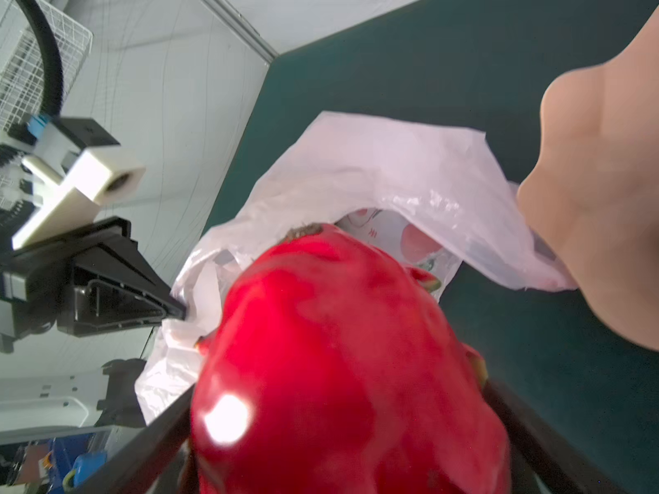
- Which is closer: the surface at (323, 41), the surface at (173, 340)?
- the surface at (173, 340)
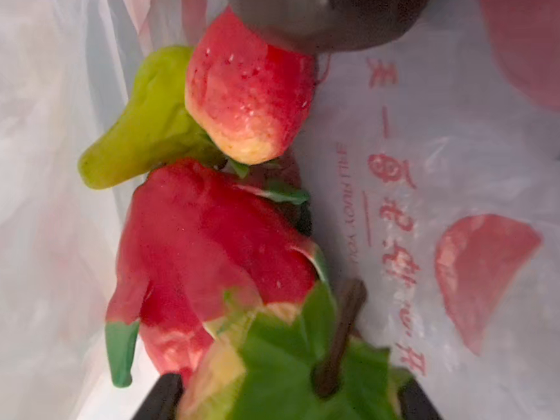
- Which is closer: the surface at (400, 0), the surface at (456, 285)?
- the surface at (400, 0)
